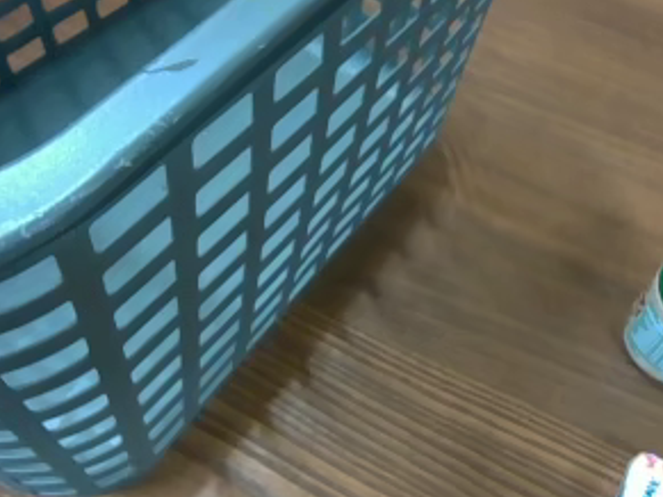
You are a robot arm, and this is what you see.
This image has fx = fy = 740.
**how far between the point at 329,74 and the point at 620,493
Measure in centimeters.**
Around 27.6 centimeters, point to point.

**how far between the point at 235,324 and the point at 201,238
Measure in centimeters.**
Around 9.6 centimeters, point to point.

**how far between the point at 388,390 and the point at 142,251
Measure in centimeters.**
Around 24.0 centimeters, point to point.

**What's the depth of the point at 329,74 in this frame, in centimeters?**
I'd estimate 24.5 centimeters.

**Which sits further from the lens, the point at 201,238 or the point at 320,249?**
The point at 320,249, I'd say.

